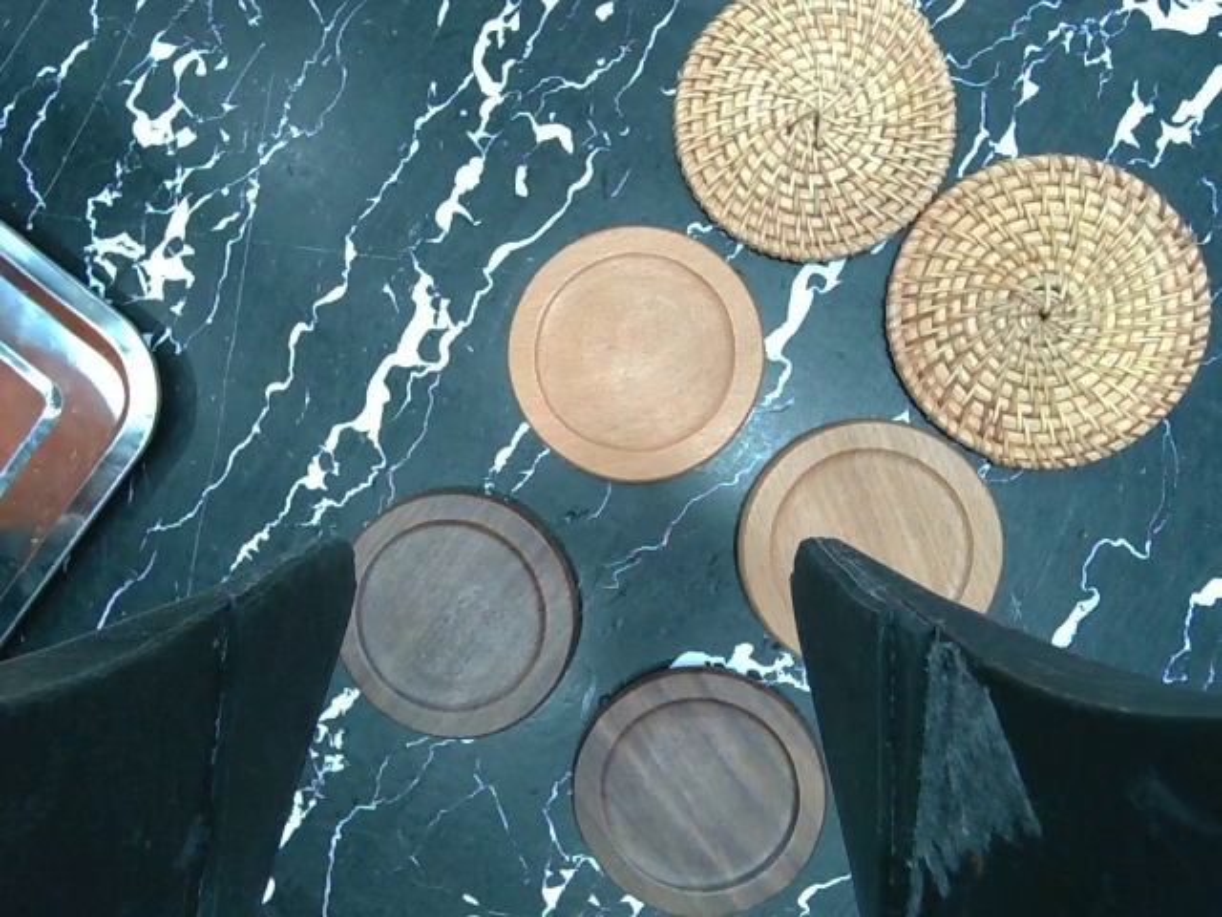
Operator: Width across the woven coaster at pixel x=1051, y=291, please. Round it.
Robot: 11 cm
